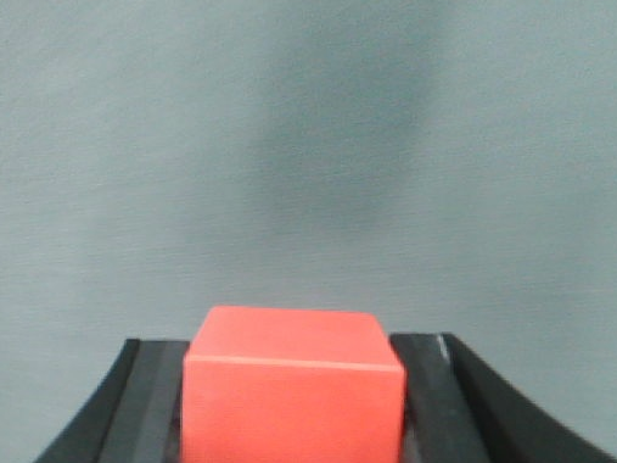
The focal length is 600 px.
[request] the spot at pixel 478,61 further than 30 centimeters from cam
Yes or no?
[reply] No.
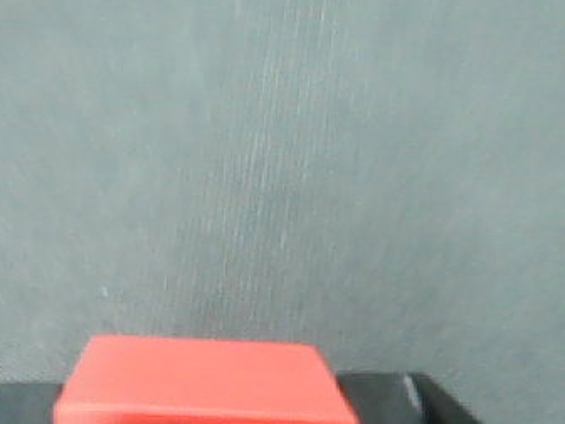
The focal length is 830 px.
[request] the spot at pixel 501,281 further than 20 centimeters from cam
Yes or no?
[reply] Yes.
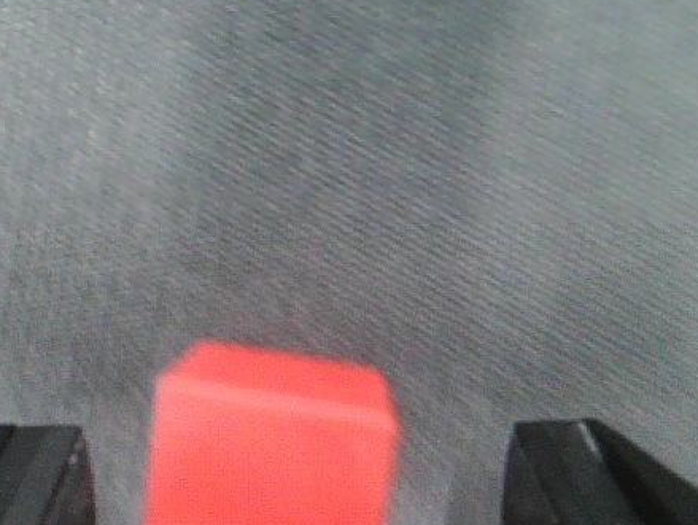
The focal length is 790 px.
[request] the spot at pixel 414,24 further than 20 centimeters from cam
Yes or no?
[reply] No.
